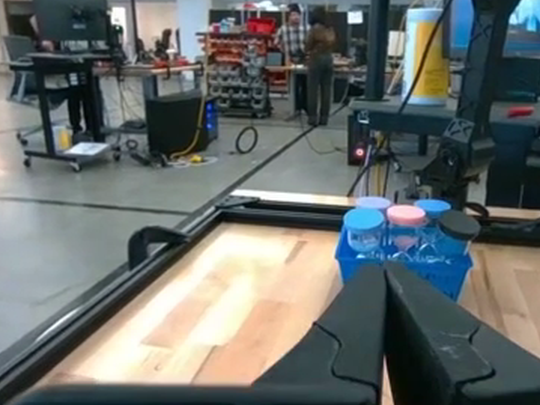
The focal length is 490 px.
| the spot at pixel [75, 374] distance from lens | 46.0 cm |
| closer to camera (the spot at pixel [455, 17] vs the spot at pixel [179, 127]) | the spot at pixel [455, 17] |
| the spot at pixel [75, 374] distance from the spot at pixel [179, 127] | 417.9 cm |
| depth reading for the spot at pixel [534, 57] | 122.7 cm |
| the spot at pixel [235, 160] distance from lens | 453.5 cm |
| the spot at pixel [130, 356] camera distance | 48.0 cm |
